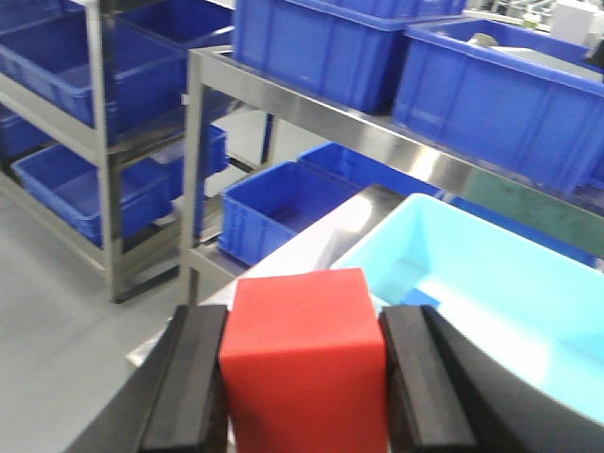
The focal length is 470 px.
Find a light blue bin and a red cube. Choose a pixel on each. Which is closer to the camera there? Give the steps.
Light blue bin: pixel (523, 301), depth ≈ 57.7 cm
Red cube: pixel (303, 351), depth ≈ 9.3 cm
Compare the depths: 9.3 < 57.7
Answer: red cube
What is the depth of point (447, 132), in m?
0.810
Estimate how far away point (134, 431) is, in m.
0.072
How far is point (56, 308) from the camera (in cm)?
149.2
